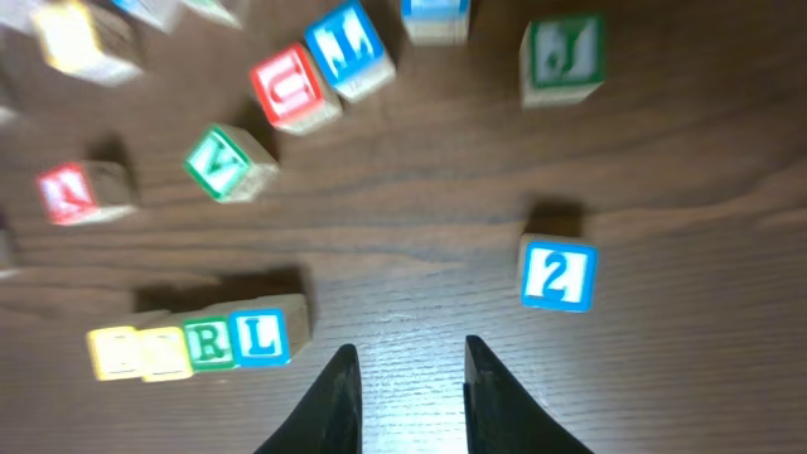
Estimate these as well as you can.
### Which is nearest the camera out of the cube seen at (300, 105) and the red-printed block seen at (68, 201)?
The cube

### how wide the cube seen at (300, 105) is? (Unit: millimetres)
Approx. 32 millimetres

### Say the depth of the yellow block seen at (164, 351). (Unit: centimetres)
Approx. 22.5 centimetres

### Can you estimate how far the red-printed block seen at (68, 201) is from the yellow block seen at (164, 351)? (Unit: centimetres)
Approx. 10.0 centimetres

